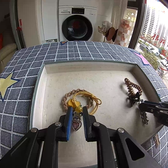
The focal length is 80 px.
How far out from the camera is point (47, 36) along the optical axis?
1.088 m

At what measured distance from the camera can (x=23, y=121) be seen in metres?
0.111

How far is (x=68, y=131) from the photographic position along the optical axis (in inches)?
2.55

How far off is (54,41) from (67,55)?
4.005 ft

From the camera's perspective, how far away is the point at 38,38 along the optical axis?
2.663ft

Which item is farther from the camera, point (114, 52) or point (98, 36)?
point (98, 36)

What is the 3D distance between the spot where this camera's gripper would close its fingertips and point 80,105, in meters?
0.012

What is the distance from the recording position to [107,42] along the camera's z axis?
3.867 ft

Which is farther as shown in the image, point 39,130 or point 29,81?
point 29,81

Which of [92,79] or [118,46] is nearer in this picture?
[92,79]

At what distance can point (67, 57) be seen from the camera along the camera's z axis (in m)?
0.262

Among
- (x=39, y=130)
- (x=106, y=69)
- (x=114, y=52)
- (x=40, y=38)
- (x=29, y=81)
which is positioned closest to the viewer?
(x=39, y=130)

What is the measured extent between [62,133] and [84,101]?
0.093 meters

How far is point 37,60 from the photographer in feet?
0.792

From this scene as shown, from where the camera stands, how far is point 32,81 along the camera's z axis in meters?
0.179

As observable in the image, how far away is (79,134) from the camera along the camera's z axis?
112 mm

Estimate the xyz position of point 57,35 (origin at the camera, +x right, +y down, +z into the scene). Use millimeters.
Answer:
(-431, -831, 1111)

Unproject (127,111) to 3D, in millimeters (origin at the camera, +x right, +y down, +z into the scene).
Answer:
(96, 58, 146)

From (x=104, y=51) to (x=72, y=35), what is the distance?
1035 mm

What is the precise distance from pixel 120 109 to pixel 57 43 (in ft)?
1.234

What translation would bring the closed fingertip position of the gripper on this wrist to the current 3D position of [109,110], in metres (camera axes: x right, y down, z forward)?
(0.061, 0.010, 0.018)

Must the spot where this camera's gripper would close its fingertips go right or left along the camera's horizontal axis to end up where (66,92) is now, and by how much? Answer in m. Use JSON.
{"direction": "left", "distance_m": 0.027}

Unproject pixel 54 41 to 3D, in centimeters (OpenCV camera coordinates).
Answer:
(-49.6, -76.1, 119.7)

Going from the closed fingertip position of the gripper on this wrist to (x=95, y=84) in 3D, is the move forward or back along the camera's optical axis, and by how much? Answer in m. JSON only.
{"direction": "forward", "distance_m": 0.059}

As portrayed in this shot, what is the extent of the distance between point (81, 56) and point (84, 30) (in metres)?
1.001

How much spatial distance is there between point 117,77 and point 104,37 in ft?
4.038

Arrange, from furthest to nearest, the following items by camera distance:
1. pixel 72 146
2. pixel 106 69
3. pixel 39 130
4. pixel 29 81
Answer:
1. pixel 106 69
2. pixel 29 81
3. pixel 72 146
4. pixel 39 130
